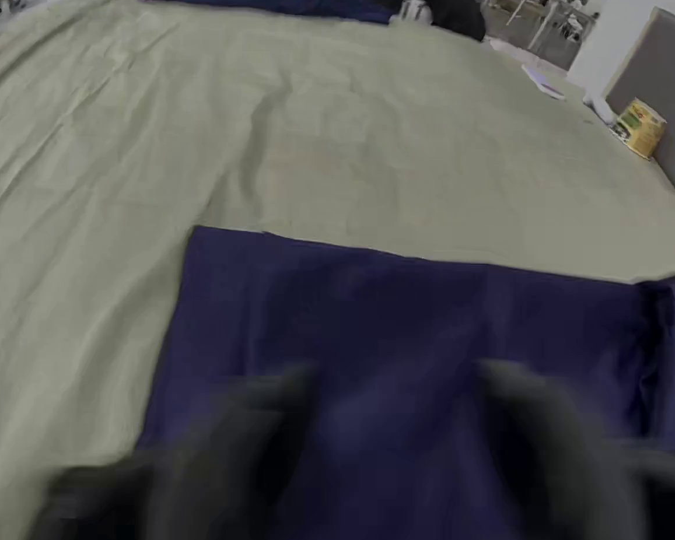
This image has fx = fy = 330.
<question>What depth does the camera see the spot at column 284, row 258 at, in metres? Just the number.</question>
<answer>0.200</answer>
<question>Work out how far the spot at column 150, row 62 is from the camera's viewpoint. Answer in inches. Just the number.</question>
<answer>13.4</answer>
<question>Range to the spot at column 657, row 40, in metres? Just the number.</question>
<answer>0.440</answer>
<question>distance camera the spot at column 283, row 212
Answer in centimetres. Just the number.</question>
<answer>24.3</answer>
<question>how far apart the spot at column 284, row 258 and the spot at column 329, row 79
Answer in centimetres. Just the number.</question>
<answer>28.5</answer>
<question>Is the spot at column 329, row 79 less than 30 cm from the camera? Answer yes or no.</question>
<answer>no</answer>
